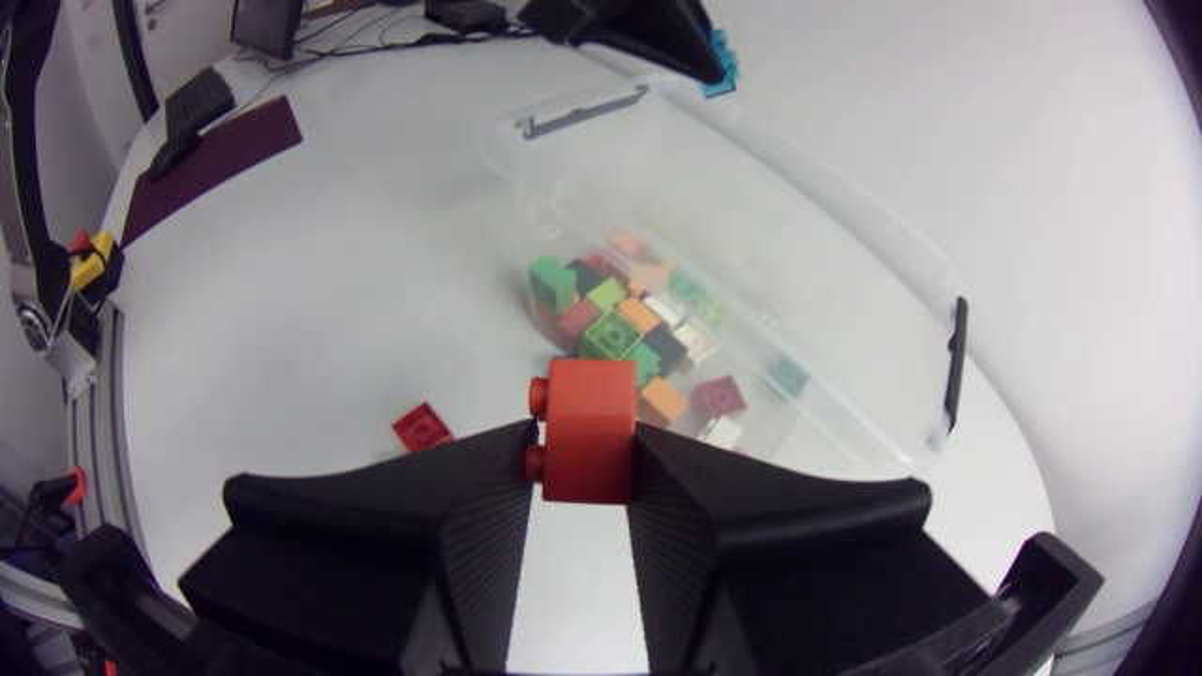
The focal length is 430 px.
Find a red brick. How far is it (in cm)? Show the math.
Location: (590, 432)
Edge pixels: (575, 501), (584, 359)
Size in pixels = √((584 − 575)² + (501 − 359)²) = 142 px
Real size ≈ 3.3 cm
Depth = focal length × real size / size in pixels = 430 × 3.3 / 142 = 10.0 cm
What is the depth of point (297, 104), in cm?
56.2
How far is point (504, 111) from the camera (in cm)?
57.0
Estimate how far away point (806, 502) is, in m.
0.044
